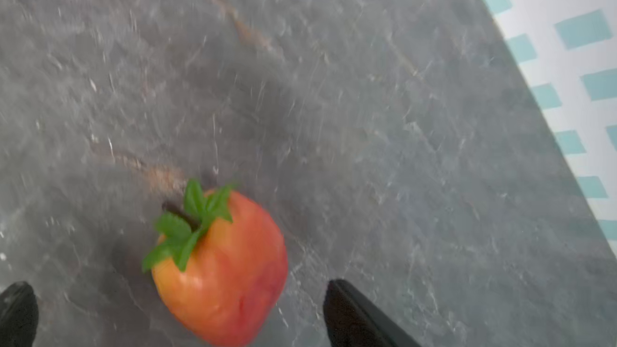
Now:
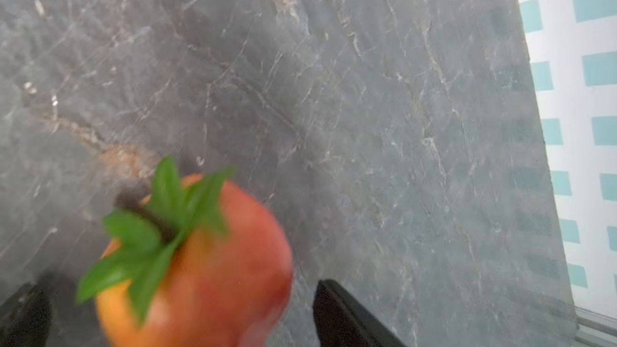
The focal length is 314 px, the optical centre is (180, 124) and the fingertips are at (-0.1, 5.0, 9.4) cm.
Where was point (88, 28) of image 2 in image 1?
[125, 92]
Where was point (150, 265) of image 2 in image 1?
[184, 245]
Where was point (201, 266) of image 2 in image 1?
[218, 245]
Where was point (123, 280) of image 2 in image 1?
[169, 255]
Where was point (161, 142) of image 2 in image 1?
[185, 161]
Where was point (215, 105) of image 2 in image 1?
[220, 128]
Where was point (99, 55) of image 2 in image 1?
[135, 109]
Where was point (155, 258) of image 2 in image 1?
[187, 241]
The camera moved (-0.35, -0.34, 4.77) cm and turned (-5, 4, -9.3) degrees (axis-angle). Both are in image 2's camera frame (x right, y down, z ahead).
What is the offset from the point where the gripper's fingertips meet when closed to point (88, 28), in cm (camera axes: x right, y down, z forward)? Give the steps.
Same point in image 1: (125, 92)
Lens distortion: small, but non-square pixels can throw off triangulation
Depth ≈ 10.7 cm
Right of the camera ≈ -3.1 cm
Down from the camera ≈ -3.1 cm
Offset = (right, down, depth) - fingertips = (-3.1, -3.1, 10.7) - (-0.1, 5.0, 9.4) = (-3.0, -8.1, 1.3) cm
Between the fingers? no
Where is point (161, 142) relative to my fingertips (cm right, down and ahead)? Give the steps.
Same point in image 1: (185, 161)
Lens distortion: small, but non-square pixels can throw off triangulation
Depth ≈ 11.9 cm
Right of the camera = (x - centre x) · depth / focal length = (161 - 180) · 11.9 / 314 = -0.7 cm
Down from the camera = (y - centre y) · depth / focal length = (142 - 124) · 11.9 / 314 = 0.7 cm
Offset = (right, down, depth) - fingertips = (-0.7, 0.7, 11.9) - (-0.1, 5.0, 9.4) = (-0.6, -4.3, 2.5) cm
Between the fingers? no
